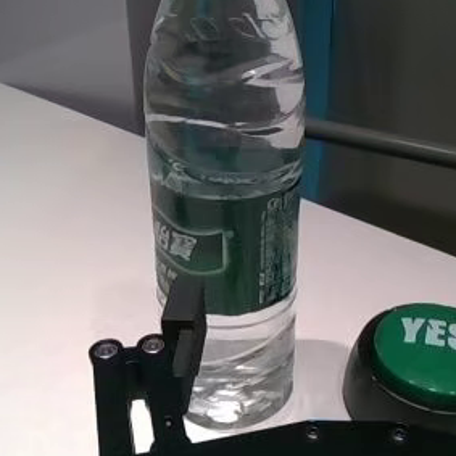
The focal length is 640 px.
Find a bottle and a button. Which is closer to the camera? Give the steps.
Bottle: pixel (223, 82), depth ≈ 20.7 cm
Button: pixel (424, 352), depth ≈ 28.8 cm
Comparison: 20.7 < 28.8
Closer to the camera: bottle
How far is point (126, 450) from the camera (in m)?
0.121
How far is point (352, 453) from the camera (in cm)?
11.0
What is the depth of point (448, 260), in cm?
43.0
